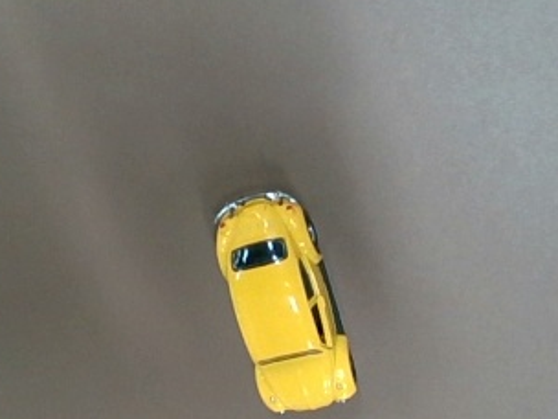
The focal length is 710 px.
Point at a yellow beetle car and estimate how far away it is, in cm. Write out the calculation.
Position in the image: (267, 243)
Opposite edges: (251, 197), (315, 408)
Size in pixels = √((315 - 251)² + (408 - 197)²) = 220 px
True size ≈ 10.4 cm
Depth = focal length × true size / size in pixels = 710 × 10.4 / 220 = 33.6 cm
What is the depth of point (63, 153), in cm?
35.4
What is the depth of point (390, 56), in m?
0.314
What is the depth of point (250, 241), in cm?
31.9
